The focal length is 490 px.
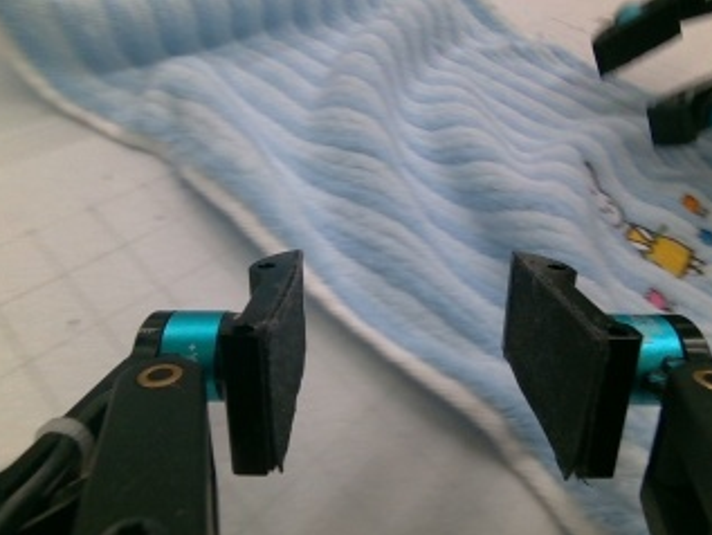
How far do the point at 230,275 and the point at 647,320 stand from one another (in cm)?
11.8

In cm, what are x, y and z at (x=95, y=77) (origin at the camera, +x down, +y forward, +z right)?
(-8.6, 22.0, -11.8)

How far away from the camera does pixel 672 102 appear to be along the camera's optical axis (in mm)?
205

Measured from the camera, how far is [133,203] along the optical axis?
175 mm

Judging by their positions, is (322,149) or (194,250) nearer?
(194,250)

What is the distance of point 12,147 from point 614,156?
256 mm

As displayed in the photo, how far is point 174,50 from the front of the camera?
231mm

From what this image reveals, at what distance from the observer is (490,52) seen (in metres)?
0.285

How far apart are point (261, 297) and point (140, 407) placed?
2.6cm

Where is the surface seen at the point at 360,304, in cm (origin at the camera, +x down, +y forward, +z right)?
(1.2, 15.3, 0.1)

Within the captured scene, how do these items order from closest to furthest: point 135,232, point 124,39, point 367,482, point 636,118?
point 367,482
point 135,232
point 124,39
point 636,118

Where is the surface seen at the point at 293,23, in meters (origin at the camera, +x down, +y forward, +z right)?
(-0.129, 0.257, -0.033)

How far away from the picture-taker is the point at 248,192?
176 mm

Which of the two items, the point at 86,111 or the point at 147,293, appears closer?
the point at 147,293

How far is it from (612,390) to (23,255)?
6.58 inches

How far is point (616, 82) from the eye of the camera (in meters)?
0.276

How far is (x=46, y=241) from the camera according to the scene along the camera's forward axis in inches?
6.27

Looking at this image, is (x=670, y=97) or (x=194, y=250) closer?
(x=194, y=250)

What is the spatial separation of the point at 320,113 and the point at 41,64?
12.4cm

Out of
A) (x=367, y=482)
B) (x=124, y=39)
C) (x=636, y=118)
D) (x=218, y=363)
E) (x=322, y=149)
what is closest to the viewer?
(x=218, y=363)

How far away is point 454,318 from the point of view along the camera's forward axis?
15.2 centimetres

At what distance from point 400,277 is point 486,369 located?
0.041 meters

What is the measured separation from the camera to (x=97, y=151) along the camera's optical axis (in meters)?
0.194
